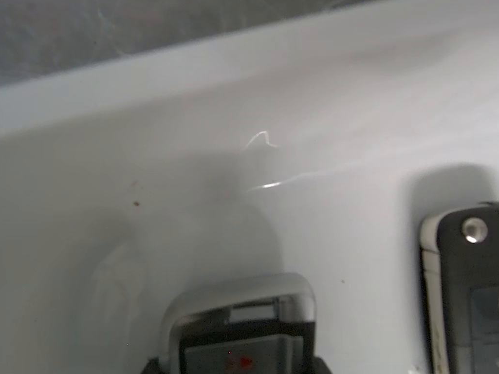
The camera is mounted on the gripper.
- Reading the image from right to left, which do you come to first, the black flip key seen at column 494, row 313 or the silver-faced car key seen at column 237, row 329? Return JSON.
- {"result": "the black flip key"}
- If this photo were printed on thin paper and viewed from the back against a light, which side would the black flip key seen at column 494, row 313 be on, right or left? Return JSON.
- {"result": "left"}
